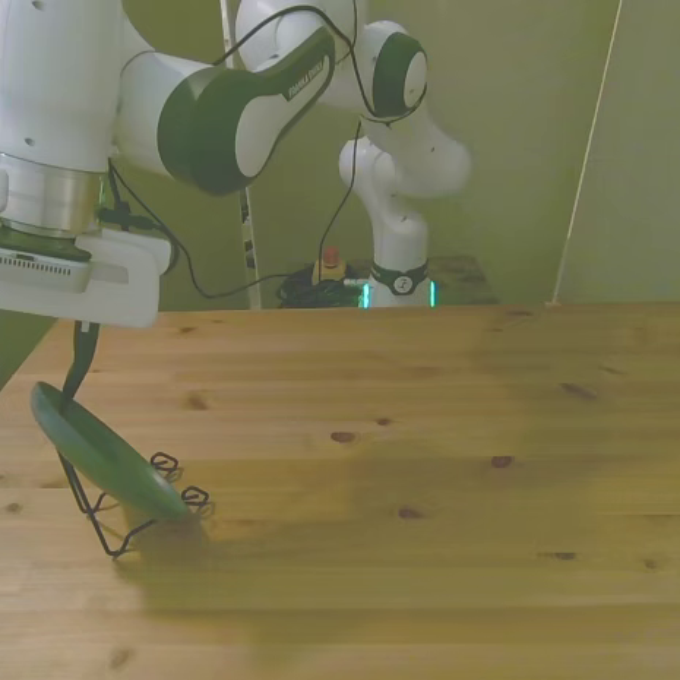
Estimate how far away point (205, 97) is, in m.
0.418
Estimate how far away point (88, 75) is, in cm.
39.8
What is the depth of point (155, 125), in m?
0.439
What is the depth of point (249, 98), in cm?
43.3
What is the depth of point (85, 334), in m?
0.494
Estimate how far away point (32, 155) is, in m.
0.402
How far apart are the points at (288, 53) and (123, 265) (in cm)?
23.8
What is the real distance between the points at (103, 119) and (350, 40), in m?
0.365
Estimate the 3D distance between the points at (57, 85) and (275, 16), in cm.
26.5
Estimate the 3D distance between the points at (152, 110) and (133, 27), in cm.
7.4
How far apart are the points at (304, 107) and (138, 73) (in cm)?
15.8
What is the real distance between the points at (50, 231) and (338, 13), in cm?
40.5
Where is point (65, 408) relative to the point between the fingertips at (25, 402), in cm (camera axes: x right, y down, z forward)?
3.6, 0.5, 0.0
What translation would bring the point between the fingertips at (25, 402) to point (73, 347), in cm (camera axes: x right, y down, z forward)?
5.2, -5.0, -2.0
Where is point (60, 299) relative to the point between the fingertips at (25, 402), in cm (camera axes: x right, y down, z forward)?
5.2, -9.0, -4.6
